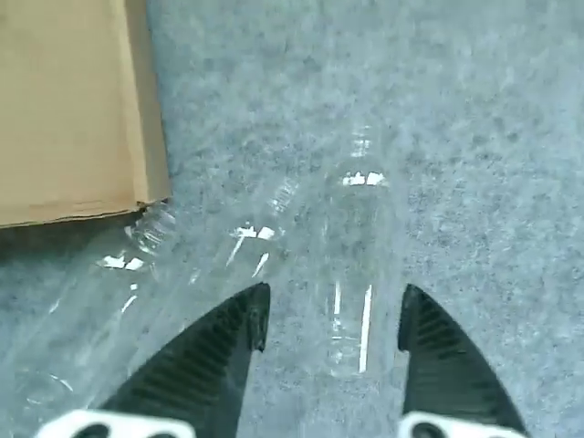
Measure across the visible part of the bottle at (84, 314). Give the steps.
Physical size ≈ 4.1 cm
Edge pixels: (60, 297), (128, 347)
Size in the image = √((128 - 60)² + (347 - 297)²) = 84 px
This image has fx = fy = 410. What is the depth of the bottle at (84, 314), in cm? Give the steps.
Depth = focal length · physical size / size in the image = 410 · 4.1 / 84 = 20.0 cm
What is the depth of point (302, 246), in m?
0.205
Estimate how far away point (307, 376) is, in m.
0.213
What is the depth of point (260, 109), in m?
0.198
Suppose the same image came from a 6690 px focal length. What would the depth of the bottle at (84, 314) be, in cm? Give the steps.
Depth = focal length · physical size / size in the image = 6690 · 4.1 / 84 = 326.5 cm
